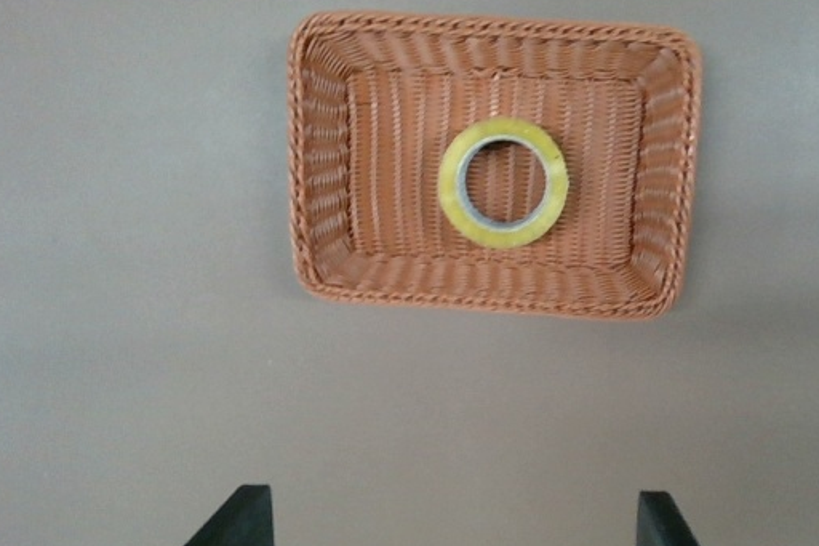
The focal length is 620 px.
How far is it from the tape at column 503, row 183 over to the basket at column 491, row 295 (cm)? 10.9 centimeters
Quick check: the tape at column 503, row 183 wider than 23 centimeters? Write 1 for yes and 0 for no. 0
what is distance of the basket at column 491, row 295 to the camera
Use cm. 56.1 centimeters
